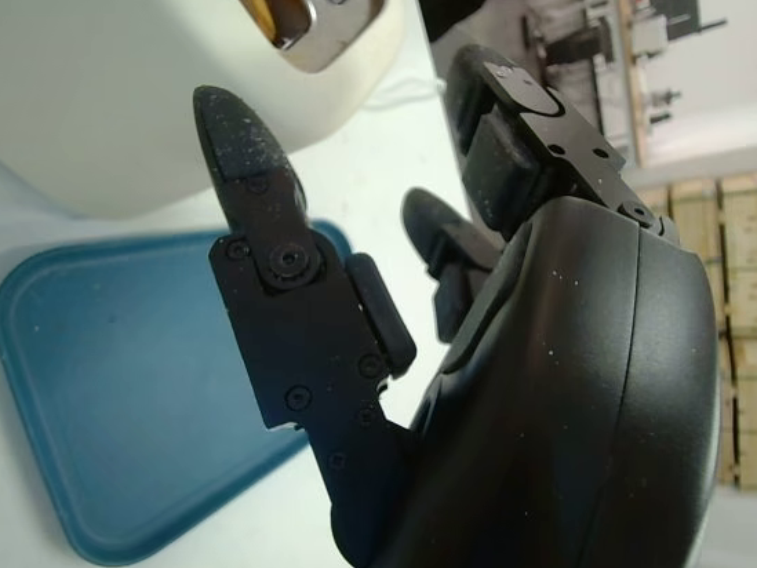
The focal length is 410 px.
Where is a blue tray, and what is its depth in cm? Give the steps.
Location: (122, 383)
Opposite edges: (89, 243), (199, 521)
Apparent span = √((199 − 89)² + (521 − 243)²) = 299 px
Physical span ≈ 15.2 cm
Depth = focal length × physical span / apparent span = 410 × 15.2 / 299 = 20.8 cm
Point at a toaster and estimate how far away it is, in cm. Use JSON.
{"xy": [148, 80], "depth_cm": 11.6}
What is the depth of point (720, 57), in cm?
268.2
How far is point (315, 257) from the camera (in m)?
0.079
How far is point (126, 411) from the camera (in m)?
0.202
